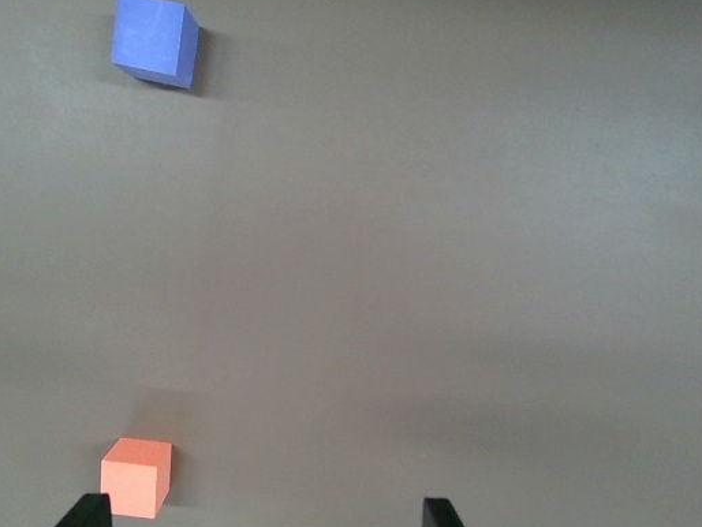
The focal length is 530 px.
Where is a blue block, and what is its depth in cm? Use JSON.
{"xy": [156, 29], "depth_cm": 46.8}
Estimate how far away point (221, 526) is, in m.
0.64
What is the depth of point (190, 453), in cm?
61.9
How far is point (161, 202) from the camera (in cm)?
55.8
